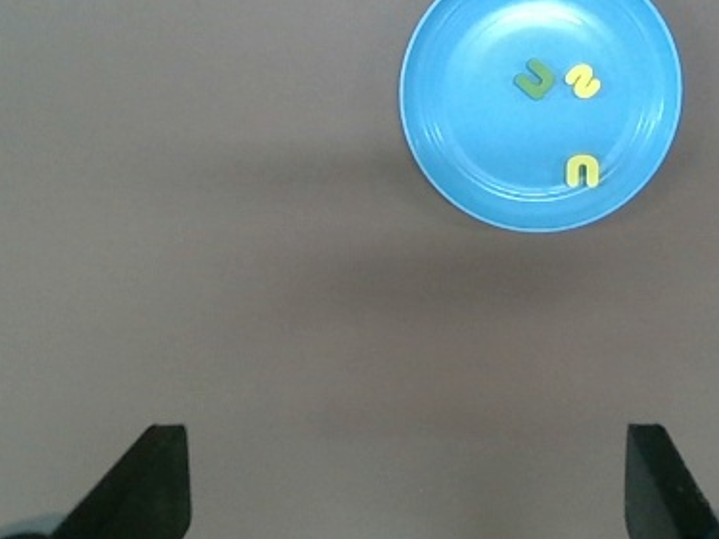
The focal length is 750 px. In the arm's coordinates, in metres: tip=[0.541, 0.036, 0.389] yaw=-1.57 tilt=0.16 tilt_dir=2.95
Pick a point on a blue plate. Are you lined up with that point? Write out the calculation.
Blue plate: at (470, 142)
Where the gripper would land: (457, 117)
Error right in the image ≈ 0.010 m
Error up in the image ≈ -0.019 m
Image right, in the arm's axes = (cos(yaw), sin(yaw)) = (cos(-1.57), sin(-1.57)) = (0.001, -1.000)
Image up, in the arm's axes = (-sin(yaw), cos(yaw)) = (1.000, 0.001)
Move = error right × image right + error up × image up = 0.010 × (0.001, -1.000) + (-0.019) × (1.000, 0.001) = (-0.019, -0.010) m
New position = tip + move = (0.541, 0.036) + (-0.019, -0.010) = (0.522, 0.026) m
Distance to move = √((-0.019)² + (-0.010)²) = 0.021 m
Lined up (within 0.02 m)? 0.021 ≥ 0.02, so no
